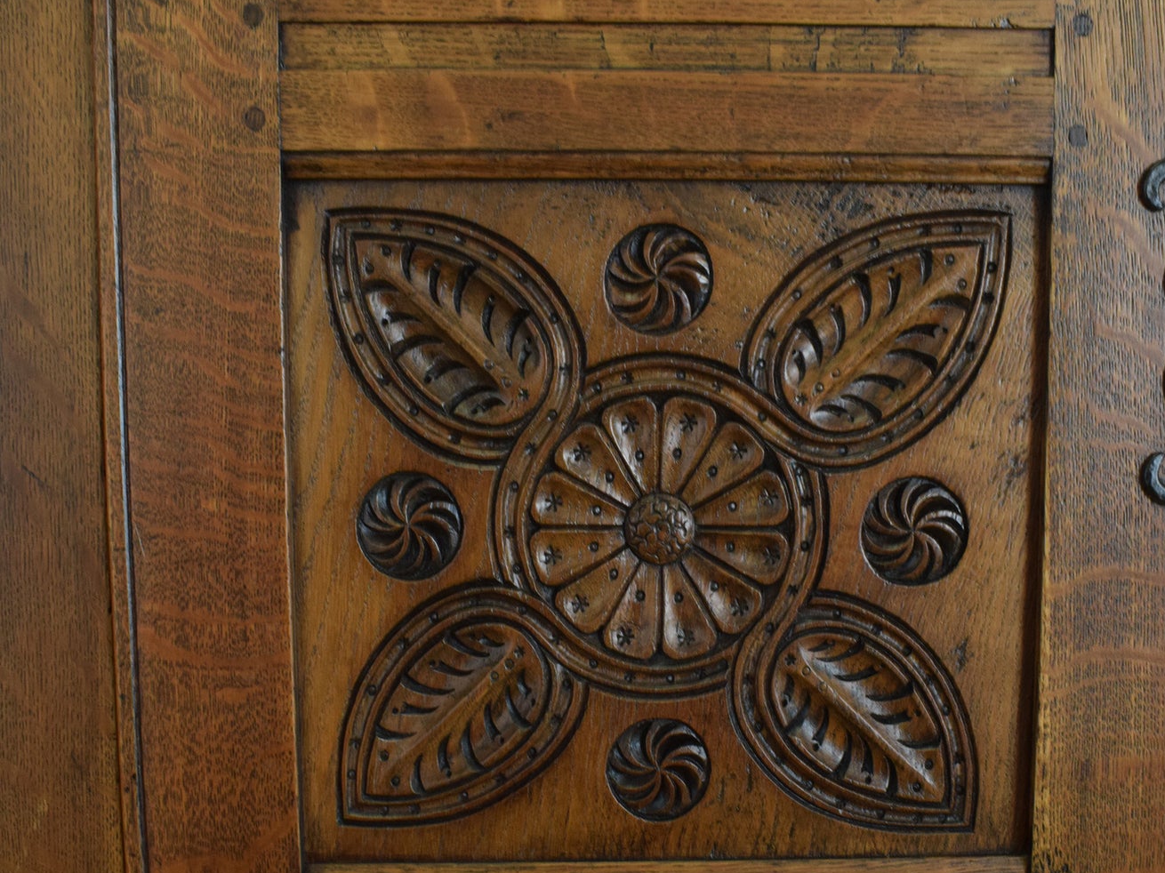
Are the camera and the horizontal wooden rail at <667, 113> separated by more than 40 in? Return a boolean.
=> false
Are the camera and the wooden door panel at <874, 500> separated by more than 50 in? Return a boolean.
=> false
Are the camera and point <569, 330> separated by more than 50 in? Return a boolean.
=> false
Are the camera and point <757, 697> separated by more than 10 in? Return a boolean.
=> true
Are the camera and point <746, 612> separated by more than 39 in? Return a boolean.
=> false
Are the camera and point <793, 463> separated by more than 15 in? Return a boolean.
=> true
